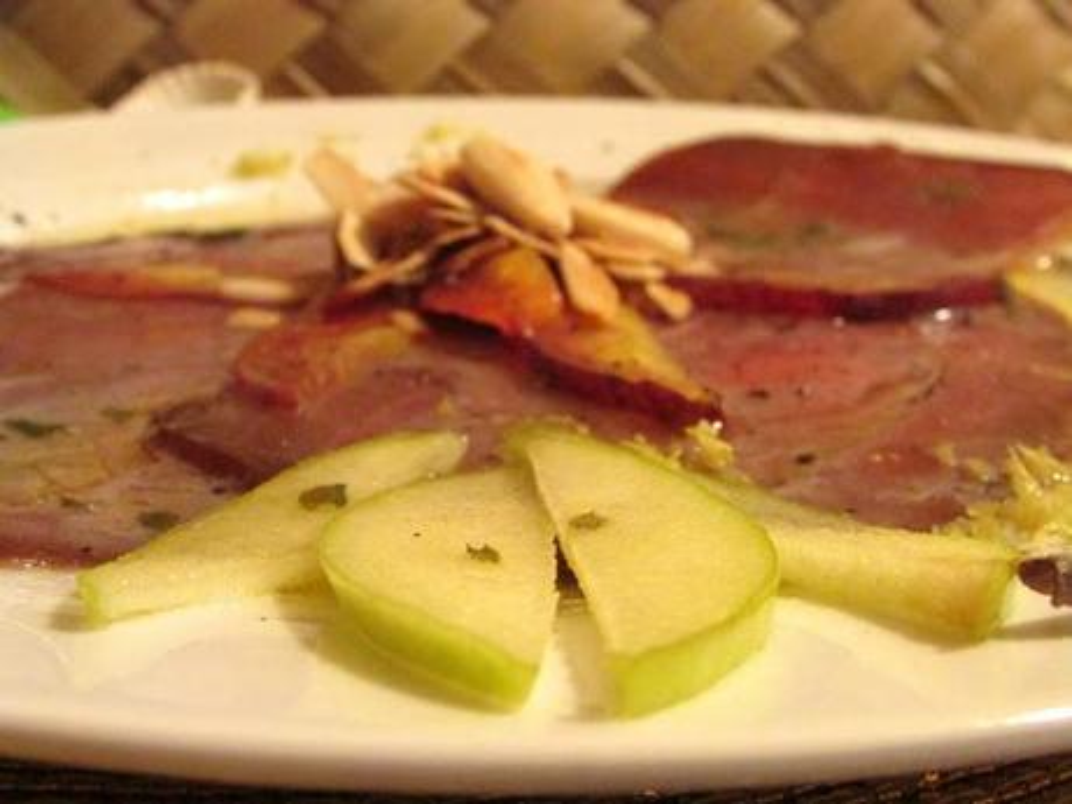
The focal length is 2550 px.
In the actual world, the green apple slice at pixel (259, 530) is how far from the pile of sliced almonds at pixel (502, 220)?
[a] 163 millimeters
[b] 116 millimeters
[b] 116 millimeters
Say which is nearer to the lens: the sliced almond at pixel (630, 227) or the green apple slice at pixel (259, 530).
[a] the green apple slice
[b] the sliced almond
[a] the green apple slice
Actual length of the sliced almond at pixel (630, 227), please.
[a] 33 millimeters
[b] 22 millimeters
[b] 22 millimeters
